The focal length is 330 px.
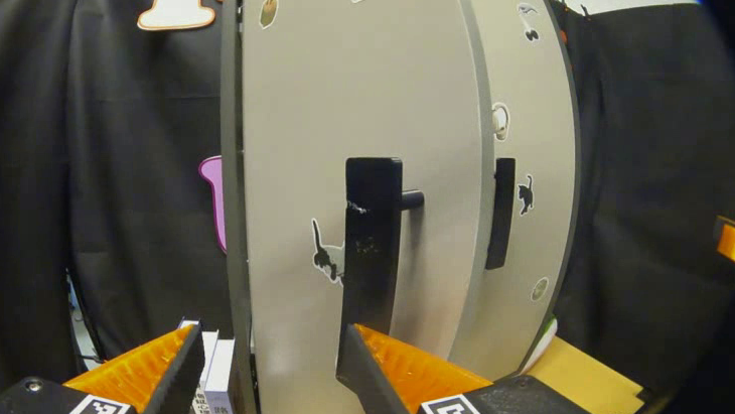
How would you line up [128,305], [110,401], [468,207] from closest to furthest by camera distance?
[110,401] < [468,207] < [128,305]

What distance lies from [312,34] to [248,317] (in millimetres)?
336

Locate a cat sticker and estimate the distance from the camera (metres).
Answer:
[326,256], 0.219 metres

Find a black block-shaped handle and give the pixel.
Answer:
(374,241)

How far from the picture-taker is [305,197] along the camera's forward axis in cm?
23.0

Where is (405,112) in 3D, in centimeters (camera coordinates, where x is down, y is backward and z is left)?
(-5.2, -15.2, -2.0)

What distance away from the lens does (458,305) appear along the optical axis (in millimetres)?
140

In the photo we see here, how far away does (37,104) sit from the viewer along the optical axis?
1.083 feet

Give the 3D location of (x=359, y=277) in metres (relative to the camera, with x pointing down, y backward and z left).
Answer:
(0.036, -0.142, 0.002)

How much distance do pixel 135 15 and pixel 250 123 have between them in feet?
1.961

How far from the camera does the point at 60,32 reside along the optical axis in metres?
0.344

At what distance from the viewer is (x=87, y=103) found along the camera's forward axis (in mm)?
459

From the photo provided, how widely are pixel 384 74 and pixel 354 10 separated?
54mm

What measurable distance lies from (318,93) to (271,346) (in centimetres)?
29.0

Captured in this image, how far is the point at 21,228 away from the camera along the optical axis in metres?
0.310

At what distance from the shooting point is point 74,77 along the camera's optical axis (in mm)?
420

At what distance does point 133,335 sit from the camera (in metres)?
0.595

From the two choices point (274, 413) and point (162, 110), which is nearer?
point (274, 413)

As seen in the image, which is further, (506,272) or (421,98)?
(506,272)
